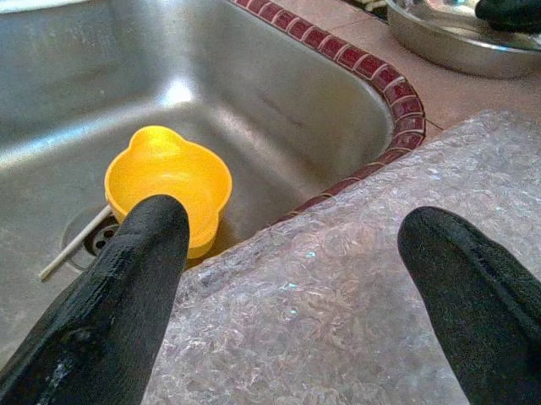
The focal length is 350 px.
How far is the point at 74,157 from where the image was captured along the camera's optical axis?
1.187 ft

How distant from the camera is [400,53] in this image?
0.273m

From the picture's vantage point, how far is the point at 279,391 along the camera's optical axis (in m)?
0.099

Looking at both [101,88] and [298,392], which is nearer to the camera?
[298,392]

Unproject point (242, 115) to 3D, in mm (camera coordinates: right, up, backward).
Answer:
(-37, 102, -392)

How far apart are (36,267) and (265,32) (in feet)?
0.961

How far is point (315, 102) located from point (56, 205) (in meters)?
0.267

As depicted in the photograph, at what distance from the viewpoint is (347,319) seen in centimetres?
11.4

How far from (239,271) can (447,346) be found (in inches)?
2.57

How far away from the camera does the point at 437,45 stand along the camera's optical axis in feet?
0.831

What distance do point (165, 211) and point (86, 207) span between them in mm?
280

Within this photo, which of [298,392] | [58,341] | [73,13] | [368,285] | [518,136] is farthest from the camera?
[73,13]

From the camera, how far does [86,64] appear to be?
34.1cm

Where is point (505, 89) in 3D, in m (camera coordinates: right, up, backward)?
(0.179, 0.088, -0.259)

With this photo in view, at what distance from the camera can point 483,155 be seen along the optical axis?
6.85 inches

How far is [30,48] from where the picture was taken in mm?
304

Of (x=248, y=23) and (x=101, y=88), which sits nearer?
(x=248, y=23)
